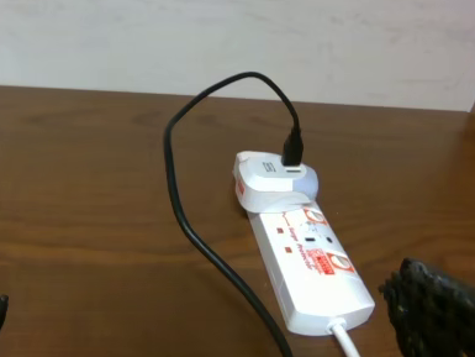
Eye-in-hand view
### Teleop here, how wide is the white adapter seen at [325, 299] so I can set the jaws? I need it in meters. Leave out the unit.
0.062

